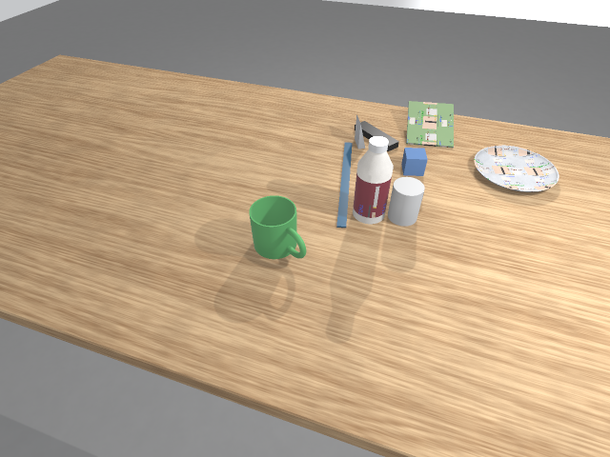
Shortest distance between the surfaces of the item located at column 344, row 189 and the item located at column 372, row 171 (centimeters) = 1.0
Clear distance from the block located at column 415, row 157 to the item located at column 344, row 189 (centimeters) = 10.5
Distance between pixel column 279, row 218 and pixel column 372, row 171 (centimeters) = 17.3
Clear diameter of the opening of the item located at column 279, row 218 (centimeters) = 6.9
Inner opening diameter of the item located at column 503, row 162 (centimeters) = 15.3
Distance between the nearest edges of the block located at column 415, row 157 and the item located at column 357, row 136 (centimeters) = 9.1
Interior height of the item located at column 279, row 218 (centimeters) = 6.8
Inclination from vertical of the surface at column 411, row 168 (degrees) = 0
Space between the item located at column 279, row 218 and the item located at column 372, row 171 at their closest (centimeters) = 11.6
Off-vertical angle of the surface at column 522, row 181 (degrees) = 90
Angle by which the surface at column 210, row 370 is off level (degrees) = 0
